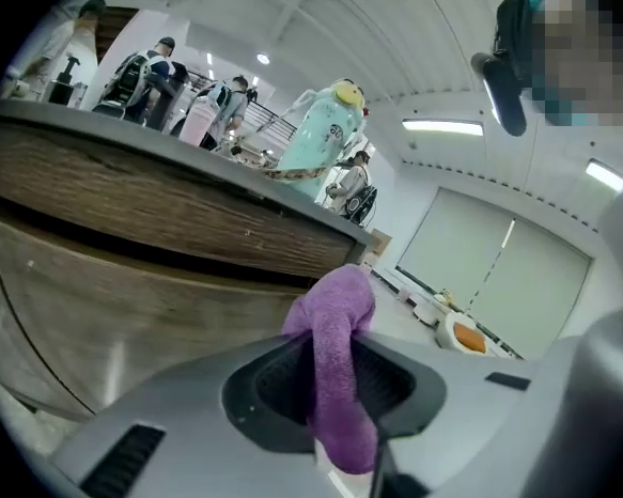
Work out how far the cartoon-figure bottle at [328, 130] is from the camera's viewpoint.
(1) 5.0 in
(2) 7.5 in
2
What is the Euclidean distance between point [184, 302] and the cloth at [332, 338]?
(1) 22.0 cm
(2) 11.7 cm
2
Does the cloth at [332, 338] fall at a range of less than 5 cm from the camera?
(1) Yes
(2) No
2
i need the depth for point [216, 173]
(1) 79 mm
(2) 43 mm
1
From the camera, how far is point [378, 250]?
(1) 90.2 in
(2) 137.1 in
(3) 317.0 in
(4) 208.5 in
2
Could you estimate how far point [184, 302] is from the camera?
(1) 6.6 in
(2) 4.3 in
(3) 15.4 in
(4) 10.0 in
2
